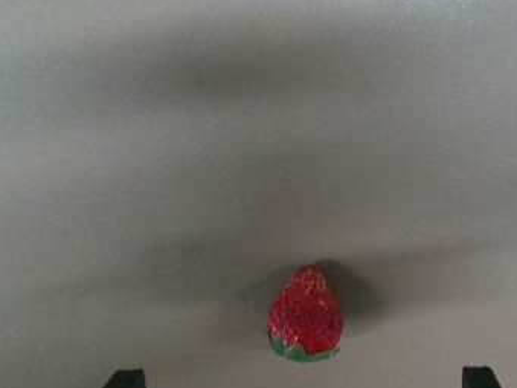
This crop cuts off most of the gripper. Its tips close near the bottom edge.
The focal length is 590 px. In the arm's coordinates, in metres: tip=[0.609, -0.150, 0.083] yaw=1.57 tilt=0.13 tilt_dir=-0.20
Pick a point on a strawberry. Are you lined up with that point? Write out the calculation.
Strawberry: pixel (304, 312)
Where the gripper would land: (321, 256)
Gap right in the image ≈ -0.006 m
Gap up in the image ≈ -0.016 m
Image right, in the arm's axes = (cos(yaw), sin(yaw)) = (cos(1.57), sin(1.57)) = (0.001, 1.000)
Image up, in the arm's axes = (-sin(yaw), cos(yaw)) = (-1.000, 0.001)
Move = gap right × image right + gap up × image up = -0.006 × (0.001, 1.000) + (-0.016) × (-1.000, 0.001) = (0.016, -0.006) m
Target = tip + move = (0.609, -0.150) + (0.016, -0.006) = (0.625, -0.156) m
Length of the move = √(0.016² + (-0.006)²) = 0.017 m
Lined up (within 0.02 m)? 0.017 < 0.02, so yes
